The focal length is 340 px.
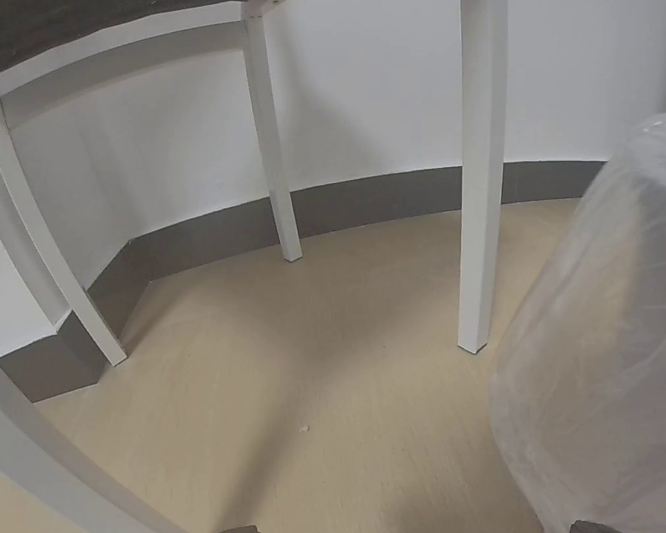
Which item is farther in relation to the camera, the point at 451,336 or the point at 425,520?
the point at 451,336

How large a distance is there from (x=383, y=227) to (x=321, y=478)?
20.25 inches

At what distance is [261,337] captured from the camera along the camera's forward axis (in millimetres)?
439

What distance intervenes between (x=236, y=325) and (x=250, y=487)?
0.254 meters

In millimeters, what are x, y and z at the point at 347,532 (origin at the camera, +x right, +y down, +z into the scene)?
(2, 192, 201)

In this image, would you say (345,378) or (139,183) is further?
(139,183)

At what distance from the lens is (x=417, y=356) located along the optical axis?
1.150ft

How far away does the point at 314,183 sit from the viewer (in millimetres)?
664

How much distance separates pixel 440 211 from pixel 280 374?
0.504m

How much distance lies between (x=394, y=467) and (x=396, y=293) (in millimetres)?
264

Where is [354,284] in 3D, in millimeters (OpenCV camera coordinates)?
(32, 25, 508)

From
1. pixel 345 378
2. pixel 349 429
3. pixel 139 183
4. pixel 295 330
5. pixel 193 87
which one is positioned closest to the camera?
pixel 349 429

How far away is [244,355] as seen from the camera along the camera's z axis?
0.416 m

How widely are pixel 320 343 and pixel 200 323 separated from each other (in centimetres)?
20.9

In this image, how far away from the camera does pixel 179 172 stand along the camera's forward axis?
62.3 centimetres

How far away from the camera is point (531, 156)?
26.66 inches

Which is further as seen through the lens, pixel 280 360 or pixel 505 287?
pixel 505 287

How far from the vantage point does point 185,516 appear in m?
0.239

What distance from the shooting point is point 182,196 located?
2.102ft

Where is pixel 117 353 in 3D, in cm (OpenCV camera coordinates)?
(-32.0, 10.8, 46.0)

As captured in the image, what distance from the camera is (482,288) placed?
297 millimetres

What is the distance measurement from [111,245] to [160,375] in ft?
0.982

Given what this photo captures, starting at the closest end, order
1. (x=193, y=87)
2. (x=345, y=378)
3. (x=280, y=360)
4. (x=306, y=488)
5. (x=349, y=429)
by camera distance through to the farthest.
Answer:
(x=306, y=488)
(x=349, y=429)
(x=345, y=378)
(x=280, y=360)
(x=193, y=87)
